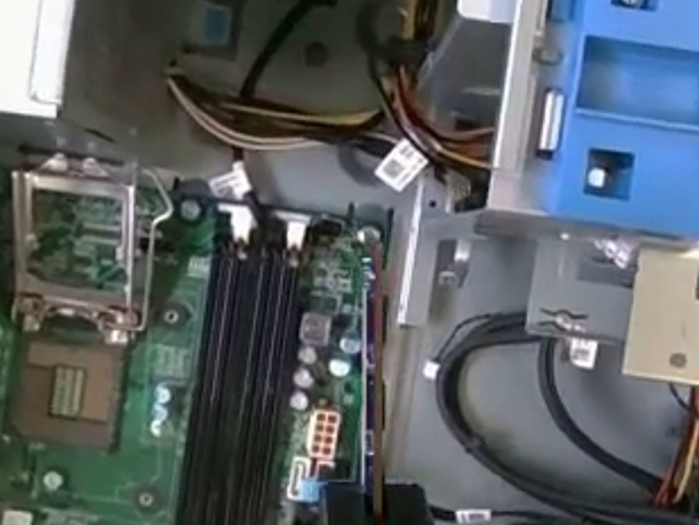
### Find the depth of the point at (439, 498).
37.9 cm

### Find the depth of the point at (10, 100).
21.3 cm

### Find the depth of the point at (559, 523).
37.0 cm

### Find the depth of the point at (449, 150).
33.4 cm

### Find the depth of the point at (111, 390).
35.7 cm

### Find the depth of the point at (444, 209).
36.5 cm

